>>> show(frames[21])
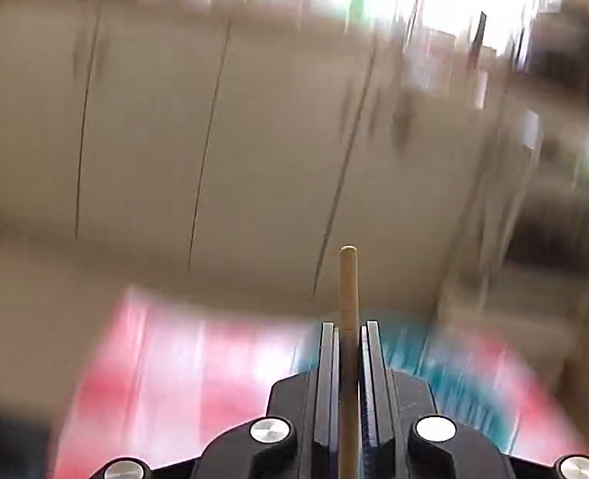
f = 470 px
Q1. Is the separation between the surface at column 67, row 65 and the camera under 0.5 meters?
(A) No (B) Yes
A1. A

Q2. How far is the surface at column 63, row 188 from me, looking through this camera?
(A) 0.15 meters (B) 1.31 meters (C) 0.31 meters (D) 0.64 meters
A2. B

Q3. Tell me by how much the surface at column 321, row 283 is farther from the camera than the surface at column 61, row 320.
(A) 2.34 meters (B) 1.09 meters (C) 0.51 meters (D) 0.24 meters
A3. D

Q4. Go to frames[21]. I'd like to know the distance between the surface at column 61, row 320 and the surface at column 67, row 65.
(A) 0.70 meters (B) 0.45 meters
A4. A

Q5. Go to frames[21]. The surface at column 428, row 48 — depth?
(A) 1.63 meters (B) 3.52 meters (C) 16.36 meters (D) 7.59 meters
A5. A

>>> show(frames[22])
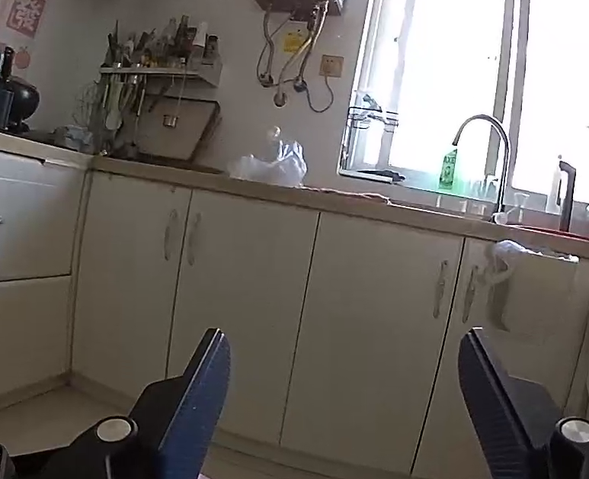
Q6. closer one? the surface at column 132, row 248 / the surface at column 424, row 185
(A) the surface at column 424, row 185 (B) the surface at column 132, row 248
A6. B

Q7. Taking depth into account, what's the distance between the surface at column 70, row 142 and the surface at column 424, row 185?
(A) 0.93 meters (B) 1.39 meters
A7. B

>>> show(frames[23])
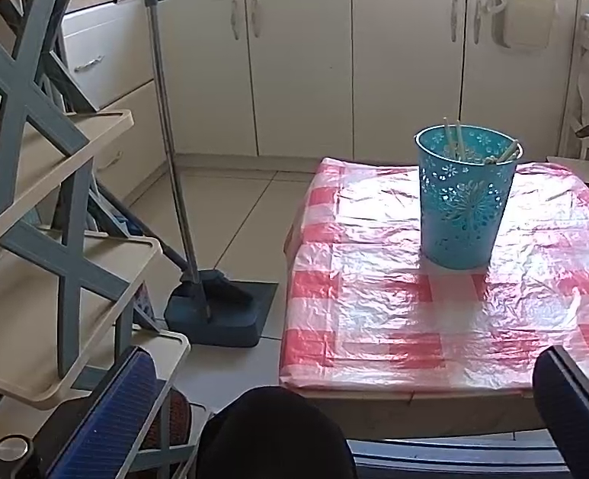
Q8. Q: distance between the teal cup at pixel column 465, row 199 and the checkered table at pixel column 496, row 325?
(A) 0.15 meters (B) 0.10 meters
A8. A

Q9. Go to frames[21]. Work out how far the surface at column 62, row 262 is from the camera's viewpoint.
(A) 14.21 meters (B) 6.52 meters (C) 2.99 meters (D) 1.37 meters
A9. D

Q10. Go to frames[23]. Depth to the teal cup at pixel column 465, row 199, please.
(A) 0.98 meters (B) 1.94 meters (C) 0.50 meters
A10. C

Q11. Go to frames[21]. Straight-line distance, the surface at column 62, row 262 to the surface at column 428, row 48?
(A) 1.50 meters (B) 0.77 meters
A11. A

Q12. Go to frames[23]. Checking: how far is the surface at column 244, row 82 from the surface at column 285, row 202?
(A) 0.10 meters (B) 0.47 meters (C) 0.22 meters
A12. B

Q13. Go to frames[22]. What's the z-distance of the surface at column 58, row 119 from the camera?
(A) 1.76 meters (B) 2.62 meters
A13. A

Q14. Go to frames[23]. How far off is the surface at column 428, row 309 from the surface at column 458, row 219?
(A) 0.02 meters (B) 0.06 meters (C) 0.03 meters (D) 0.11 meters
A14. D

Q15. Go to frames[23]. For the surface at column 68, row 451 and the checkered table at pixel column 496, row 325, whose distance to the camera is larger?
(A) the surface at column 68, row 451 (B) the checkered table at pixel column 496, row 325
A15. B

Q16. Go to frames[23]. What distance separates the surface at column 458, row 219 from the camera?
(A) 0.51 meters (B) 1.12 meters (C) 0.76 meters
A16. A

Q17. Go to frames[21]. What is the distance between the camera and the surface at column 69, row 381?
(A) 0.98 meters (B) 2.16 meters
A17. A

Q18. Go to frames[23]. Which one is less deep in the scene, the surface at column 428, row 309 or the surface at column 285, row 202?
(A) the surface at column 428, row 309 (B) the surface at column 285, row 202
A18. A

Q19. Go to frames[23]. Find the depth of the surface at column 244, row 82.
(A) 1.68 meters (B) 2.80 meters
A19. A

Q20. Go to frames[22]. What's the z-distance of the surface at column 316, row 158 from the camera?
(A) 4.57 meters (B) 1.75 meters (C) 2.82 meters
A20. B

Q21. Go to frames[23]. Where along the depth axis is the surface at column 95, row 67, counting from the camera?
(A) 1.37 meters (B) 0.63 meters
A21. A

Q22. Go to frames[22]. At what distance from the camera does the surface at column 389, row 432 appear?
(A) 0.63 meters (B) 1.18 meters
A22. B

